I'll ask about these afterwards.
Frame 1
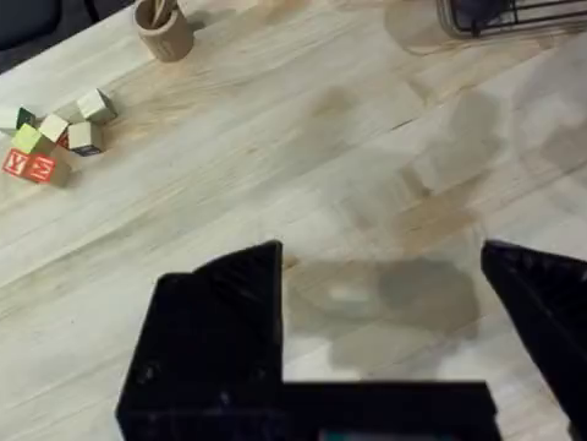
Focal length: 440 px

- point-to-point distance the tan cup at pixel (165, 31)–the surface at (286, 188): 227 millimetres.
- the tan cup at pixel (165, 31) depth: 511 millimetres.
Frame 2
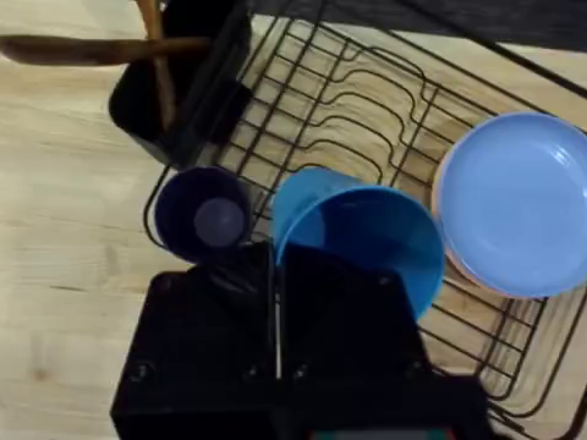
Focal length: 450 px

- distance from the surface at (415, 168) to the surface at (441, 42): 150 millimetres.
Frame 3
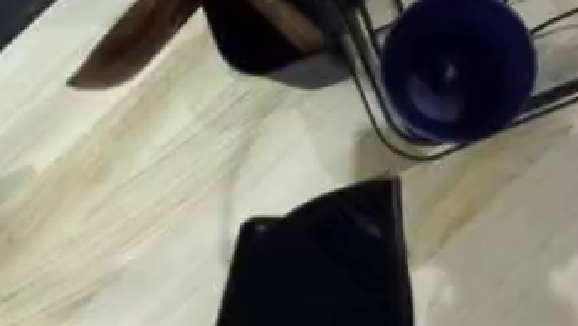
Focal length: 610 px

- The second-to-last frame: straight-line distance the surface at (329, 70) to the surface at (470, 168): 181 millimetres.
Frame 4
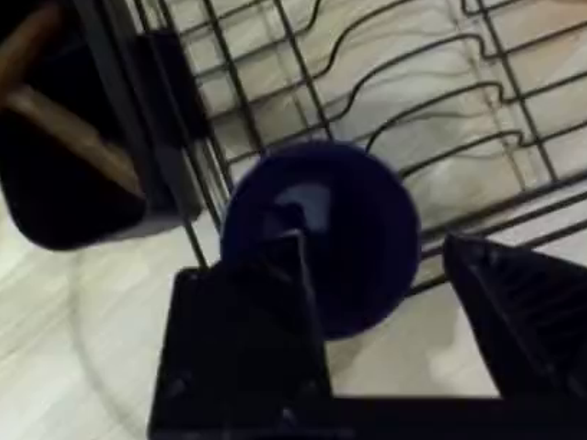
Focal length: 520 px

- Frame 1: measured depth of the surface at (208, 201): 526 millimetres.
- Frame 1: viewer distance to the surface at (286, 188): 520 millimetres.
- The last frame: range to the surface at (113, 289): 318 millimetres.
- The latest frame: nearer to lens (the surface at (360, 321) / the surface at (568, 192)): The surface at (360, 321).
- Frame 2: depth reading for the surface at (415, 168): 490 millimetres.
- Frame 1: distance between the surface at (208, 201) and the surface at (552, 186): 383 millimetres.
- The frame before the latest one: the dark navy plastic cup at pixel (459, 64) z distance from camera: 370 millimetres.
